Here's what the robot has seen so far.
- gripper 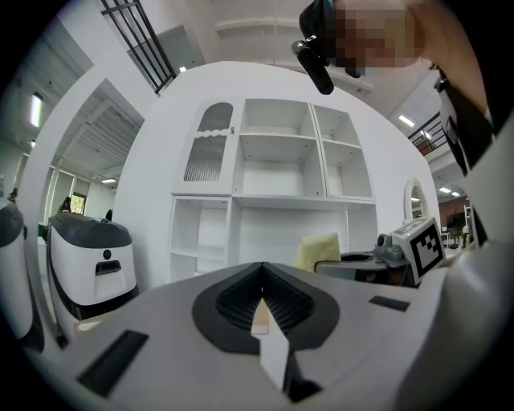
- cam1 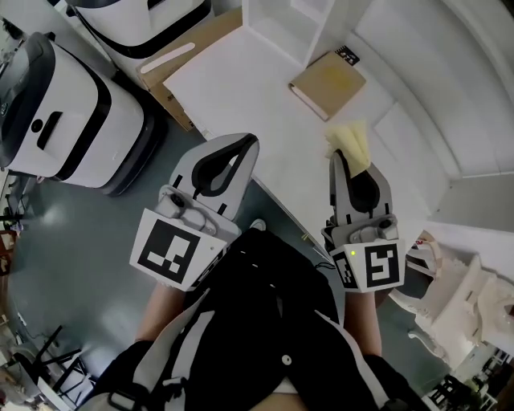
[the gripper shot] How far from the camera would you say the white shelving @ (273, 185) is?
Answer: 0.760 m
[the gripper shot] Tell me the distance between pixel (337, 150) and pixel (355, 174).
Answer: 0.183 m
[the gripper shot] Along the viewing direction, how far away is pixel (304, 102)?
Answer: 0.607 m
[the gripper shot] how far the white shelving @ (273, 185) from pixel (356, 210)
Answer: 0.543 m
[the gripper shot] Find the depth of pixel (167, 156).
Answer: 0.879 m
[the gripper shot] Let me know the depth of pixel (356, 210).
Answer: 0.622 m
